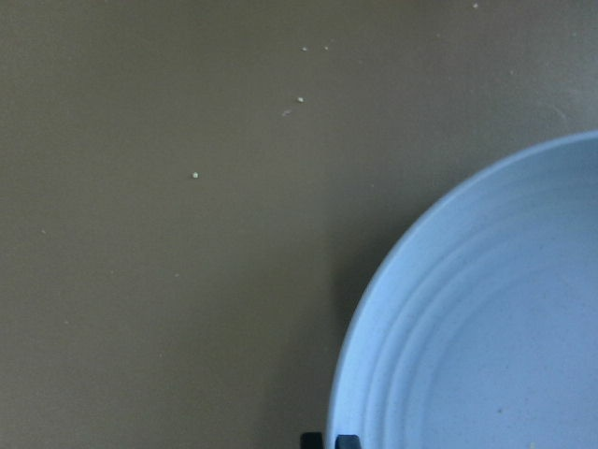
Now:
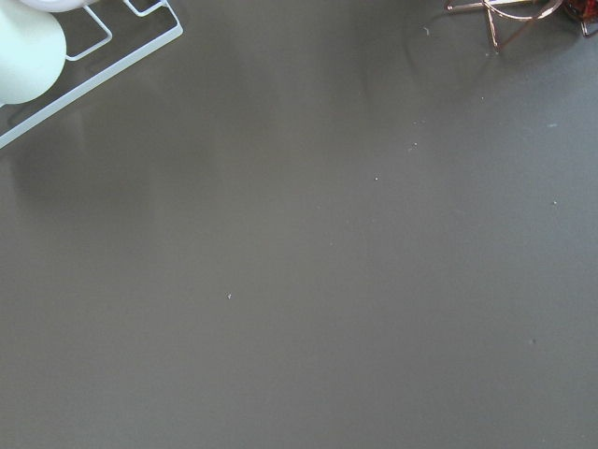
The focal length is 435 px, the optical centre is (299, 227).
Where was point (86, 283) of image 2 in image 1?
out of view
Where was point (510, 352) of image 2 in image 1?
out of view
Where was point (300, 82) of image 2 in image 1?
out of view
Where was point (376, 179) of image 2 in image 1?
[198, 177]
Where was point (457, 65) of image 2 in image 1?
out of view
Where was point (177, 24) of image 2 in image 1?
out of view
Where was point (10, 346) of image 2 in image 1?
out of view
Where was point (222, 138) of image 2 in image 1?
out of view
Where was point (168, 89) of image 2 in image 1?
out of view
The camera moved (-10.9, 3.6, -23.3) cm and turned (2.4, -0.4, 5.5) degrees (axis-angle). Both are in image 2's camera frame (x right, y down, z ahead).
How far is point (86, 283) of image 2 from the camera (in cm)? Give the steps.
In image 1: out of view, so can't triangulate
Depth by eye ≈ 38.5 cm
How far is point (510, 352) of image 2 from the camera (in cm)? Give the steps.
In image 1: out of view, so can't triangulate
Depth by eye ≈ 39.6 cm
